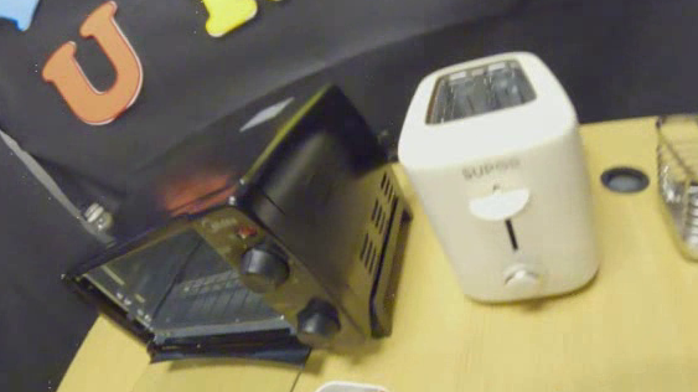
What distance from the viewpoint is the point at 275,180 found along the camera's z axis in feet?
0.918

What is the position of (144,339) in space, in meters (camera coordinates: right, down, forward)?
(-0.275, 0.196, 0.443)

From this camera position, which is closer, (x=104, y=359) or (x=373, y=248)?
(x=373, y=248)

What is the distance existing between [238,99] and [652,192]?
70.2 centimetres

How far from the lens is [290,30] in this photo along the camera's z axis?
2.167ft

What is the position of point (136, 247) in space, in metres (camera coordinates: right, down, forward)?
(-0.184, 0.040, 0.309)

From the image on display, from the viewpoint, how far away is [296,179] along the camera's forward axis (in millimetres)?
302

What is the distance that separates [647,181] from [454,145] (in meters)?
0.293

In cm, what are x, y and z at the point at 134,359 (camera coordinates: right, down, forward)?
(-38.1, 29.4, 56.5)

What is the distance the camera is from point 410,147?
0.268 meters

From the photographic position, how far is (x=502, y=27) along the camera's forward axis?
55.8cm

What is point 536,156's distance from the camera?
0.758 ft

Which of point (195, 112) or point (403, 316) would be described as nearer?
point (403, 316)

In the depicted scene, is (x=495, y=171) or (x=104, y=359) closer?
(x=495, y=171)

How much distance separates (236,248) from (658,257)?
35.6 cm

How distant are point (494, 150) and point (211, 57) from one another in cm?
65.0

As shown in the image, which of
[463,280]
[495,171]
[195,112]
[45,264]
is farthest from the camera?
[45,264]

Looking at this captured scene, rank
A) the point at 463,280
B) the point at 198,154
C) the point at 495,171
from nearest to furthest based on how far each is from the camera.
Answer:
the point at 495,171
the point at 463,280
the point at 198,154

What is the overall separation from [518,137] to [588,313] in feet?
0.564

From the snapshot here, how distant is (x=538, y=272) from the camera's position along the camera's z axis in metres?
0.280

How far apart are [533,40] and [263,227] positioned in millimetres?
556

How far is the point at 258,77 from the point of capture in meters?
0.721

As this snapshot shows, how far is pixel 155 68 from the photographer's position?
0.720 m
